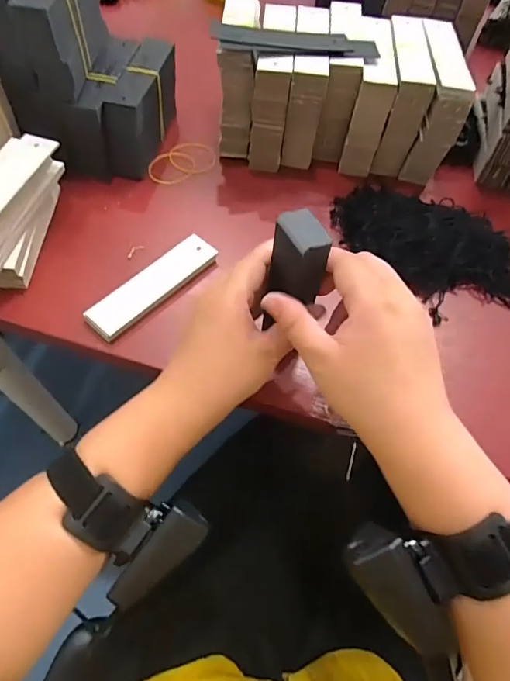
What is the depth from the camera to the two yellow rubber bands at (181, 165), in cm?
49.3
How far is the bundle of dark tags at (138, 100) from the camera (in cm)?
47.3
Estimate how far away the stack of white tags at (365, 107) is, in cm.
49.1
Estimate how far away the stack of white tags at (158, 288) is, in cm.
38.8
